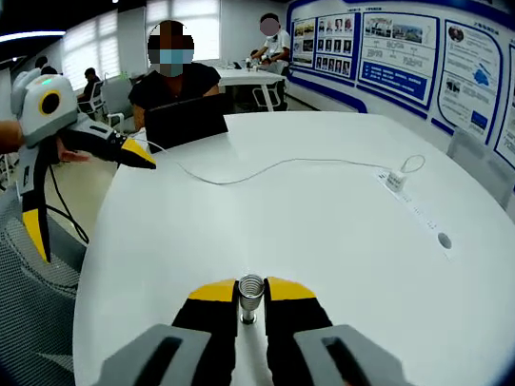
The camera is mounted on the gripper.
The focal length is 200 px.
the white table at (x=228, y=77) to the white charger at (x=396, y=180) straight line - 188.1 cm.
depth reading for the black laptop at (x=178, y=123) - 45.8 cm.
